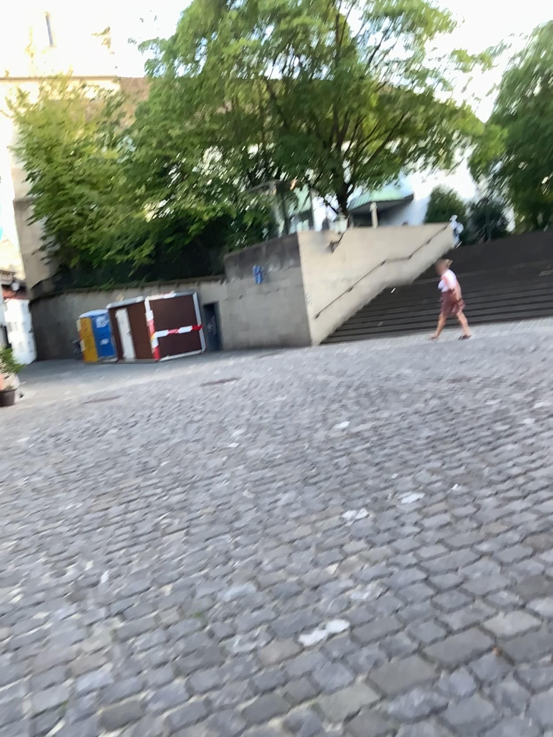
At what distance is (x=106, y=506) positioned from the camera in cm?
429

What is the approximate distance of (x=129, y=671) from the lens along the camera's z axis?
7.40ft

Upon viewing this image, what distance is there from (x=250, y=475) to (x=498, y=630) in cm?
258

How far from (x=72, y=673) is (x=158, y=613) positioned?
439 mm

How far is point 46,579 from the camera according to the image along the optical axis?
3211mm

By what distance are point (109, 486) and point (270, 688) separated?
10.1ft

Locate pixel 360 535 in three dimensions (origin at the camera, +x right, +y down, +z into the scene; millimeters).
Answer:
(427, 881, 3096)

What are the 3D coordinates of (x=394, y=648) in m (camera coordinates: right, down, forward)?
(0.41, 0.99, 2.12)

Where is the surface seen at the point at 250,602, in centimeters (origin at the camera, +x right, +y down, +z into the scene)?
(-10, 103, 262)

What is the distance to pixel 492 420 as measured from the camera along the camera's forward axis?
193 inches

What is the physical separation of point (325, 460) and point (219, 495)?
88 centimetres

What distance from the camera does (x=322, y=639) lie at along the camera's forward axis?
2.25 meters

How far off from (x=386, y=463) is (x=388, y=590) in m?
1.78

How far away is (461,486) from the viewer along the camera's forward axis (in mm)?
3545

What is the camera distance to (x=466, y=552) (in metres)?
2.72

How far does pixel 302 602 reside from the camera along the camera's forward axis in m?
2.55

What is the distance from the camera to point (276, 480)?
4270 millimetres
